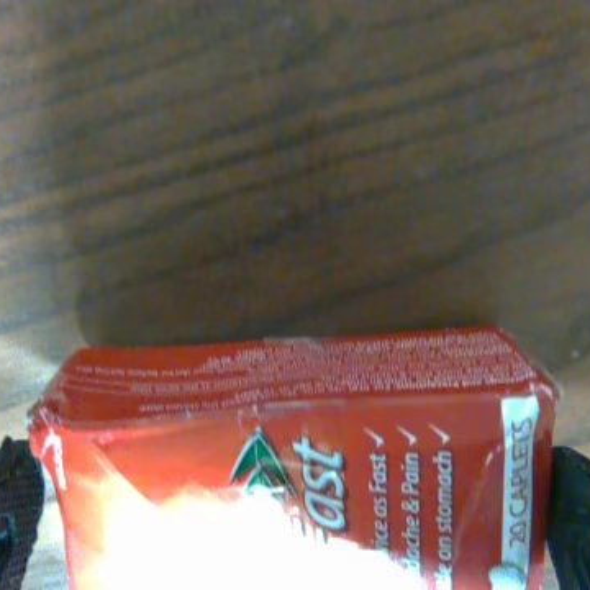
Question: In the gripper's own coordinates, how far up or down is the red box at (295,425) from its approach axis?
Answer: up: 1.9 cm

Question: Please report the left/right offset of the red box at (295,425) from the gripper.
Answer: right: 0.1 cm

